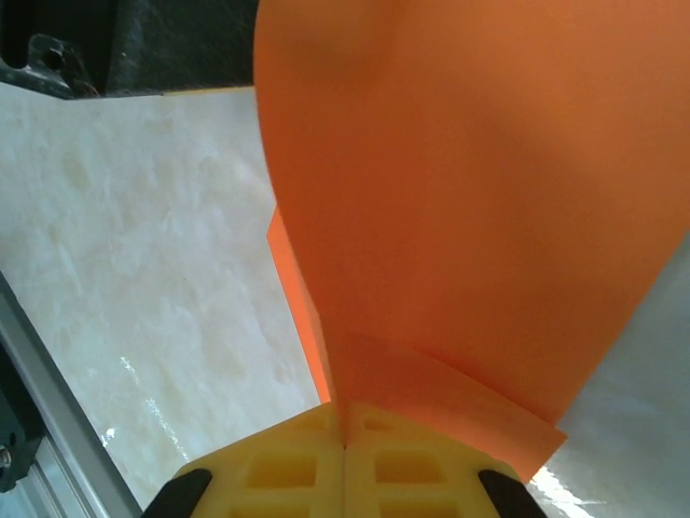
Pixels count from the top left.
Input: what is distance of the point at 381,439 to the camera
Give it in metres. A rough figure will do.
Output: 0.07
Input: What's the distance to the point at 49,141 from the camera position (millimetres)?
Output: 204
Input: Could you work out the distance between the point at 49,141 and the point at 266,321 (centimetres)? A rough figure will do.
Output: 15
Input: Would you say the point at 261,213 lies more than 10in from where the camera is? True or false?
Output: false
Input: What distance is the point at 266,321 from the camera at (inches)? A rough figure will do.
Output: 6
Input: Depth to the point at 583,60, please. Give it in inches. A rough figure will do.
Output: 3
